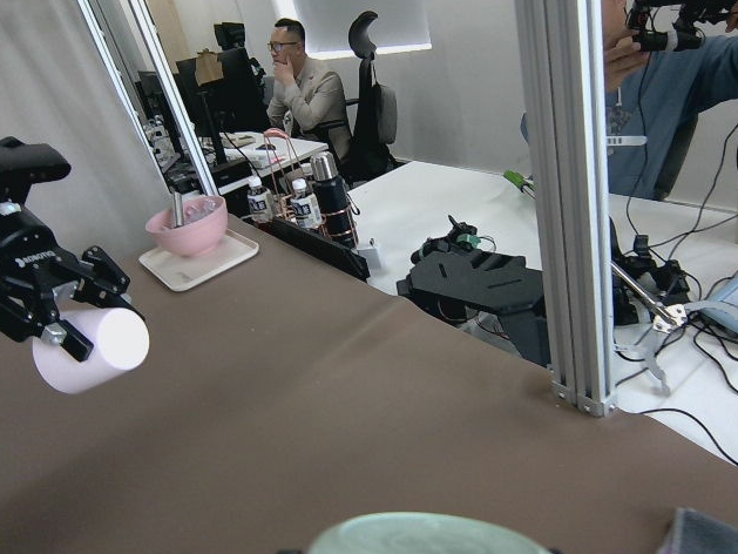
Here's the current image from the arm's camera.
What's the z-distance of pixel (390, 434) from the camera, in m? 0.67 meters
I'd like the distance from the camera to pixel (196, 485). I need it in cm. 67 centimeters
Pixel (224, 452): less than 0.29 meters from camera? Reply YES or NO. NO
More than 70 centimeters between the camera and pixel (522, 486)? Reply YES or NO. NO
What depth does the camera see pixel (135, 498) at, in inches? 27 inches
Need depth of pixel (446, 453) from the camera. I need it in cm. 62 centimeters
